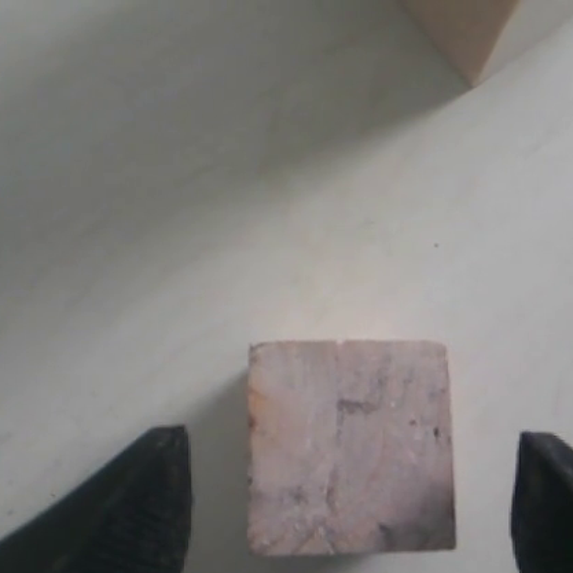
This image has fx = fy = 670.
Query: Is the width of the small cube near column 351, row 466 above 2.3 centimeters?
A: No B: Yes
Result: B: Yes
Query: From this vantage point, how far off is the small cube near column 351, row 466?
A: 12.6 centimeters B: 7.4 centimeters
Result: A: 12.6 centimeters
